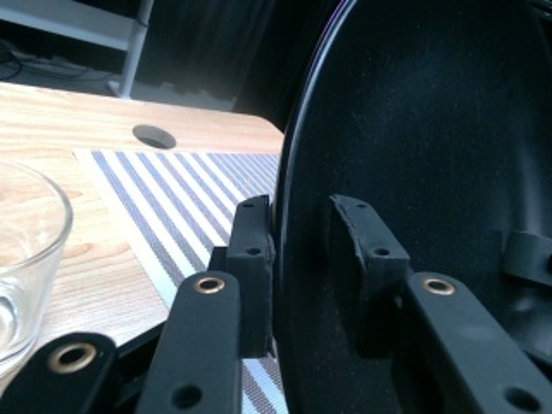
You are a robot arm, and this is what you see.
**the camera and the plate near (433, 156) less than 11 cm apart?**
nope

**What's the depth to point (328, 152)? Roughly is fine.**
That's 12 cm.

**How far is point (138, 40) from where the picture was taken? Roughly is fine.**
172 cm from the camera.

